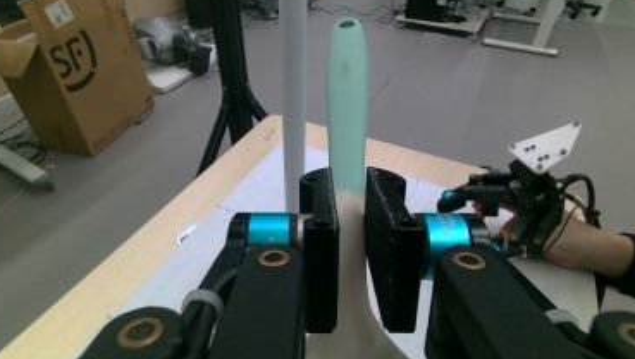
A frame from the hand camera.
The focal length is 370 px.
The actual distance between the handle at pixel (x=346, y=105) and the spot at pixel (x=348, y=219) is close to 38 mm.
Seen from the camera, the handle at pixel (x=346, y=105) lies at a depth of 118 mm.
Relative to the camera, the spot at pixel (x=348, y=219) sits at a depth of 100 mm.
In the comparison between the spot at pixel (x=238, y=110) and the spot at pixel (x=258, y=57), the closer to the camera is the spot at pixel (x=238, y=110).
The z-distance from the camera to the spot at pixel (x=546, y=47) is 2750 mm.
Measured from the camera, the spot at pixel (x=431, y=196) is 585 mm away.
